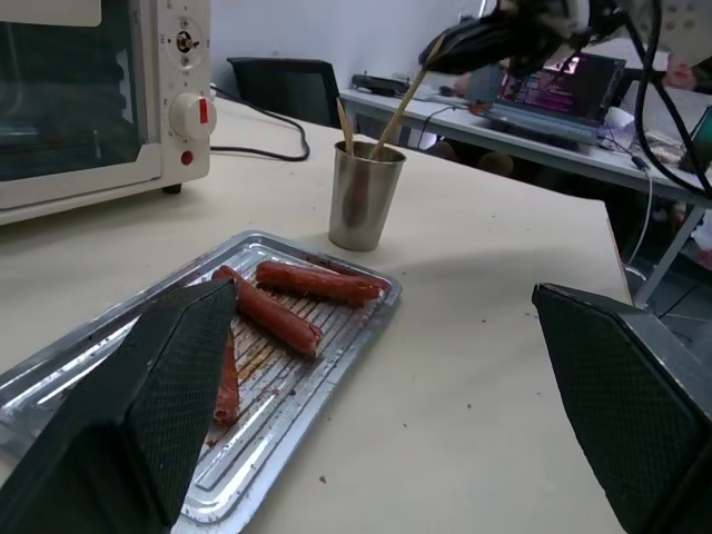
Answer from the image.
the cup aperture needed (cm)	5
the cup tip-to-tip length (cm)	10
